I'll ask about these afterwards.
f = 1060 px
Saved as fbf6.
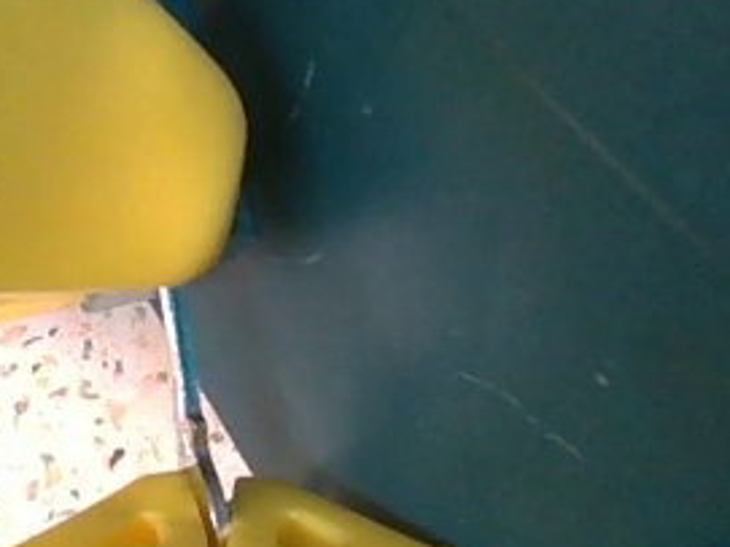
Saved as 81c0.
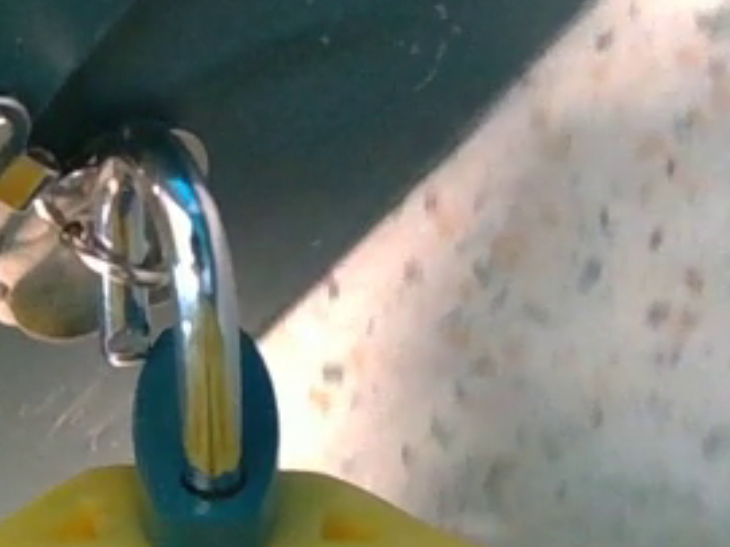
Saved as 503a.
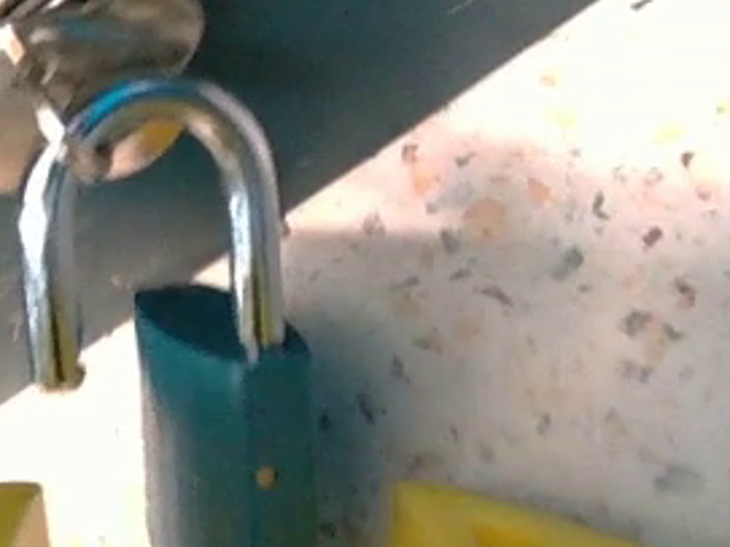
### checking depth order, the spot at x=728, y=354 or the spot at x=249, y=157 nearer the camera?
Of the spot at x=728, y=354 and the spot at x=249, y=157, the camera is closer to the spot at x=249, y=157.

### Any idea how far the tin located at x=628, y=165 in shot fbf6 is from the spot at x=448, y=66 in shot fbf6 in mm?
The Euclidean distance from the tin located at x=628, y=165 in shot fbf6 to the spot at x=448, y=66 in shot fbf6 measures 17 mm.

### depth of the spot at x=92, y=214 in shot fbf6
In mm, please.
In camera coordinates, the spot at x=92, y=214 in shot fbf6 has a depth of 65 mm.

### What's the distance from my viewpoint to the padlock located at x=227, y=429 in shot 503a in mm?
Measured from the camera, the padlock located at x=227, y=429 in shot 503a is 83 mm away.

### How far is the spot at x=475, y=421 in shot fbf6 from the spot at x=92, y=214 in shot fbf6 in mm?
The estimated distance from the spot at x=92, y=214 in shot fbf6 to the spot at x=475, y=421 in shot fbf6 is 32 mm.

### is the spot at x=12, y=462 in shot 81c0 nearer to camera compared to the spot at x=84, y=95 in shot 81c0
No.

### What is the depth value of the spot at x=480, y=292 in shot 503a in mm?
The spot at x=480, y=292 in shot 503a appears at a camera distance of 106 mm.

